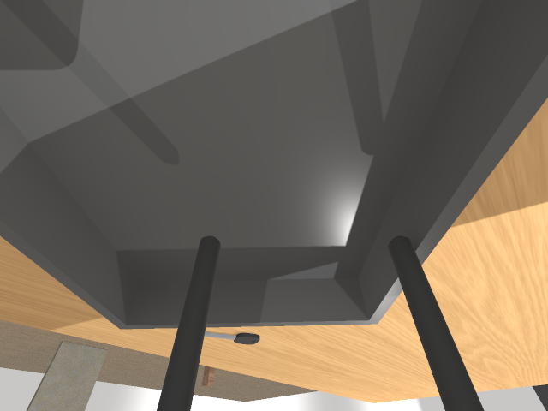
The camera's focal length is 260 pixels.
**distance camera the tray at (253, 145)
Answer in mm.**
94 millimetres.

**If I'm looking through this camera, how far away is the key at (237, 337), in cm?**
24.9 centimetres.

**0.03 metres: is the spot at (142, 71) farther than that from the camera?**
Yes.

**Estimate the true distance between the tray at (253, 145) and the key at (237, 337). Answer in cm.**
21.6 centimetres.

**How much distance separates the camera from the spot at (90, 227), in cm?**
12.2 centimetres.

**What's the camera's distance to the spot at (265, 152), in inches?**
3.8 inches.

